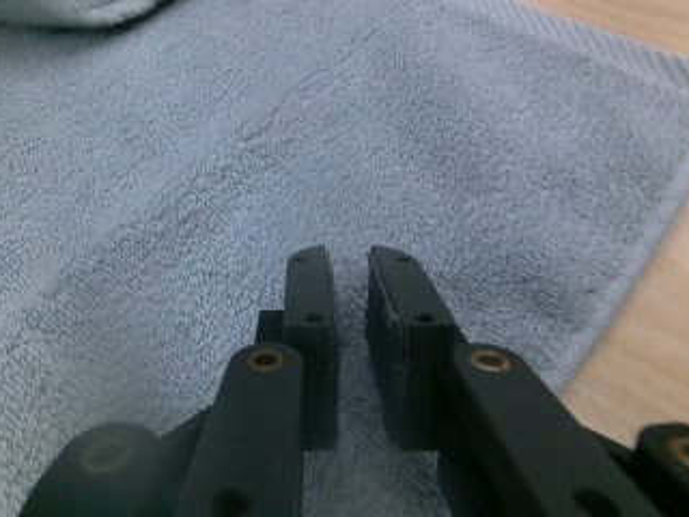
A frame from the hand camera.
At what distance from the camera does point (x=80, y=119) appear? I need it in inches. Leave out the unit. 5.8
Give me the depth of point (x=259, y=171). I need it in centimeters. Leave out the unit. 12.5
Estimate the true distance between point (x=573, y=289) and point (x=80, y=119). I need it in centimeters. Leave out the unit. 15.1
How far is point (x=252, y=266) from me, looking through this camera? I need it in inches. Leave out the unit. 4.1
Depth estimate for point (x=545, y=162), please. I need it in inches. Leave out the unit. 4.6
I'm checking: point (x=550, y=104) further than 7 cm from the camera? yes
